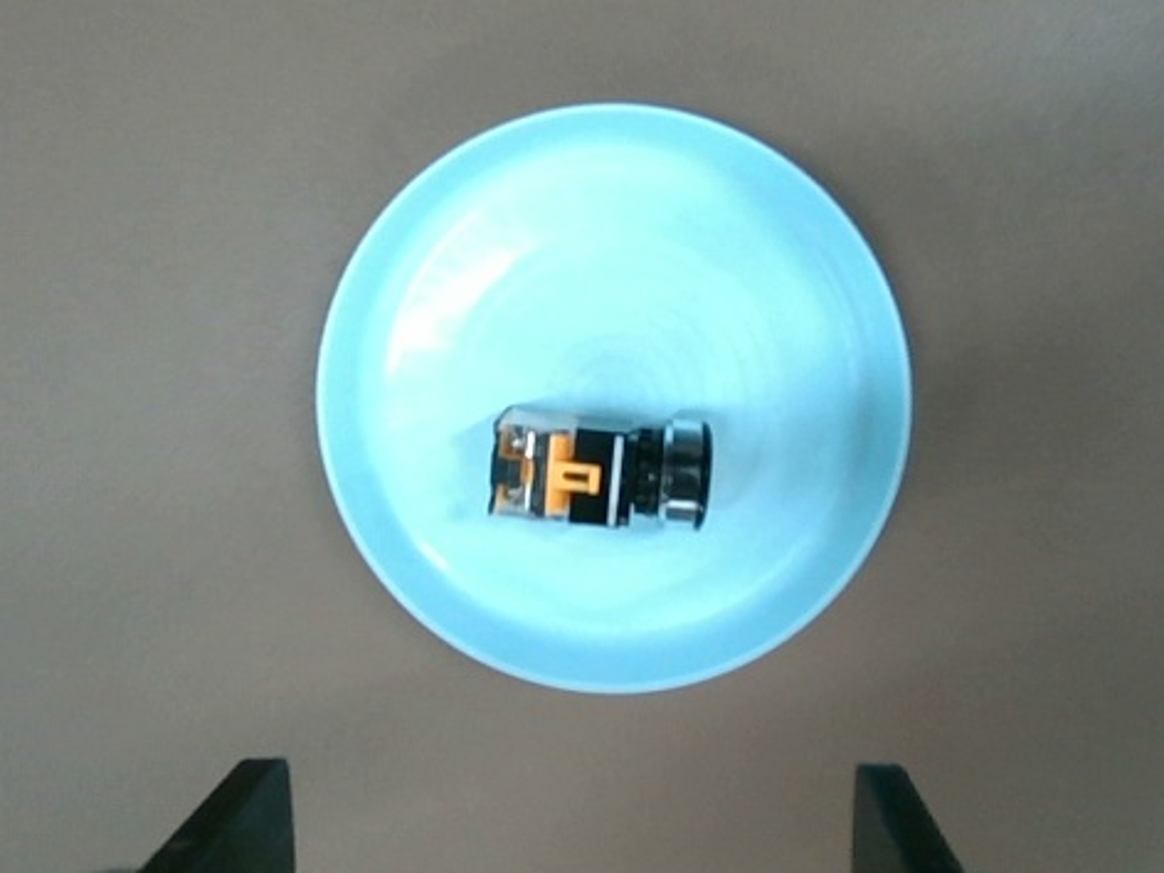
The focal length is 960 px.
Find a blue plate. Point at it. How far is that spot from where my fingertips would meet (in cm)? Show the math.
Where the fingertips would meet: at (571, 815), depth ≈ 16.4 cm
Blue plate: at (637, 265), depth ≈ 30.5 cm
Forward = object depth - fingertip depth = 30.5 - 16.4 = 14.1 cm
Right of the fingertips ≈ 1.2 cm
Down from the fingertips ≈ -12.3 cm
Distance = √(forward² + right² + down²) = √(14.1² + 1.2² + (-12.3)²) = 18.7 cm
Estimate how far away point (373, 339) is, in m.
0.304
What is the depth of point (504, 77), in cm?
29.9
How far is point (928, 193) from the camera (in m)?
0.305
